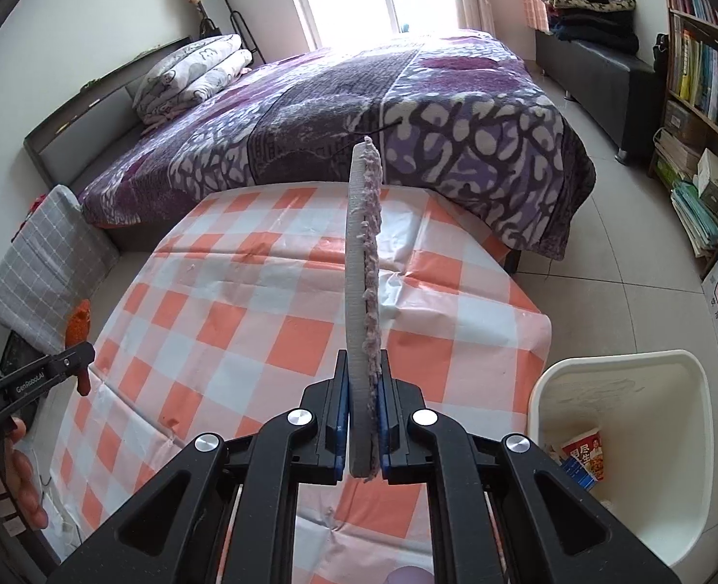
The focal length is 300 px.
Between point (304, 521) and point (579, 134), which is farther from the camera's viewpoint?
point (579, 134)

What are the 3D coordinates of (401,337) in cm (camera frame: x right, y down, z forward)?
(3.6, 3.9, 25.4)

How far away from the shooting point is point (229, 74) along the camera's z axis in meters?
1.322

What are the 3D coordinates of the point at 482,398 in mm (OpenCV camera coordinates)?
(96, 84, 209)

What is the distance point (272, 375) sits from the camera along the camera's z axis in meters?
0.268

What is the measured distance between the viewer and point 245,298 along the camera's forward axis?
1.096 feet

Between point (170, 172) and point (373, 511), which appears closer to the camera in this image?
point (373, 511)

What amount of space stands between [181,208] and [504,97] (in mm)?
752

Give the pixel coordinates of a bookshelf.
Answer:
(704, 90)

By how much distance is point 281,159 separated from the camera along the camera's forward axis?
477 millimetres

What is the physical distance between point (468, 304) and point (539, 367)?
0.296ft

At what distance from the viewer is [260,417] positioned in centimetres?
24.5

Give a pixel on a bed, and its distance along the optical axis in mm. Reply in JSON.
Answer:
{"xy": [365, 109], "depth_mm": 402}

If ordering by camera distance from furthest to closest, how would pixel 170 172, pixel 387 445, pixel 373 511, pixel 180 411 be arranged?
pixel 170 172 → pixel 180 411 → pixel 373 511 → pixel 387 445

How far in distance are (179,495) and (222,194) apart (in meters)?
0.589

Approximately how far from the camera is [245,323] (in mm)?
314

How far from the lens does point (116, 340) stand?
356mm

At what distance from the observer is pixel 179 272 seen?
1.293 ft

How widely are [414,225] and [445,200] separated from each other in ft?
0.375
